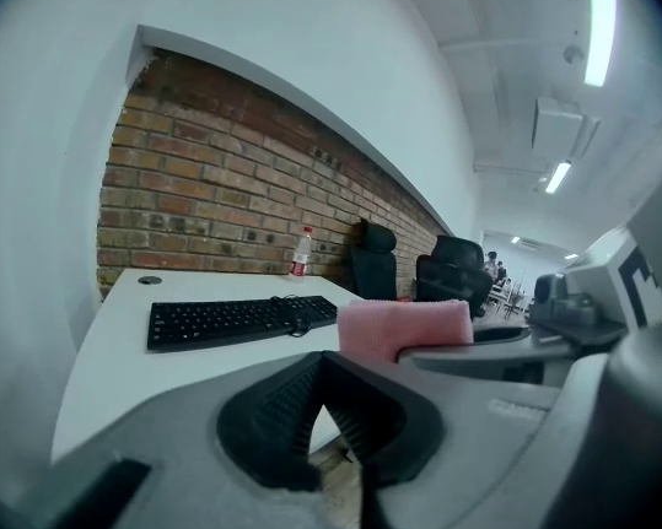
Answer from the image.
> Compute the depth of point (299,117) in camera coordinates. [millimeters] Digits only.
638
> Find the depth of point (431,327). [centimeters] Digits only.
11.6
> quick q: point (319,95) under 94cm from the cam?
yes
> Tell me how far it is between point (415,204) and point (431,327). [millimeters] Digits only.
1654
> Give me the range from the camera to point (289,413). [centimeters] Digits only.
7.1
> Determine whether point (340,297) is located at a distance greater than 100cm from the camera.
no
